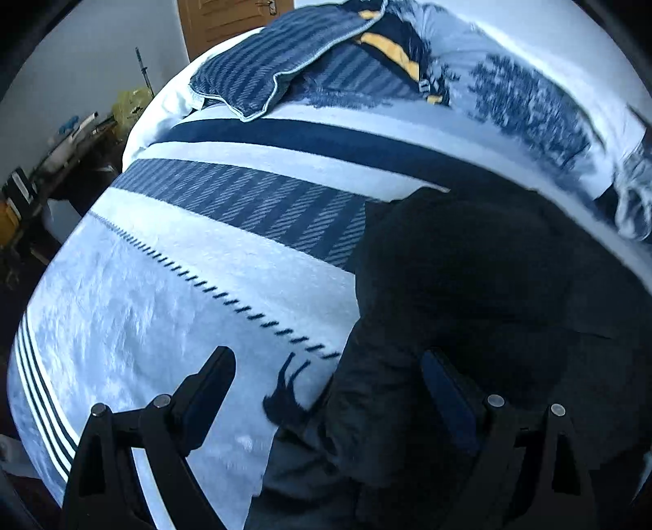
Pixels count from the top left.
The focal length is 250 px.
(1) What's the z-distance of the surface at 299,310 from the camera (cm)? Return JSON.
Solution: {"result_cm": 19.5}
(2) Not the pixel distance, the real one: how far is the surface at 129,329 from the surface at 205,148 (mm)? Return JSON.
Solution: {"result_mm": 331}
